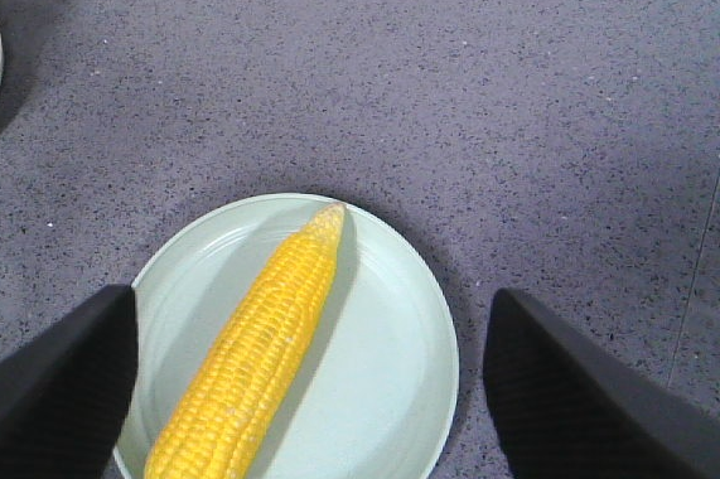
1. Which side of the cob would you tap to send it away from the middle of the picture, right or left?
right
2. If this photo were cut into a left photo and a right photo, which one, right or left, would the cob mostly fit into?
left
